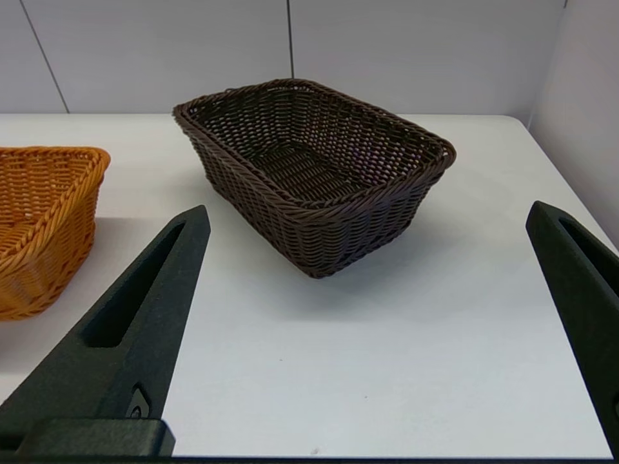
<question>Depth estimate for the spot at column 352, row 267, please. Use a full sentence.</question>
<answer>From the viewpoint of this photo, the spot at column 352, row 267 is 390 mm away.</answer>
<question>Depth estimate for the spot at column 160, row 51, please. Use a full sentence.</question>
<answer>From the viewpoint of this photo, the spot at column 160, row 51 is 643 mm away.</answer>
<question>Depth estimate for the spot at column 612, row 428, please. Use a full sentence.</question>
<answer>From the viewpoint of this photo, the spot at column 612, row 428 is 80 mm away.</answer>
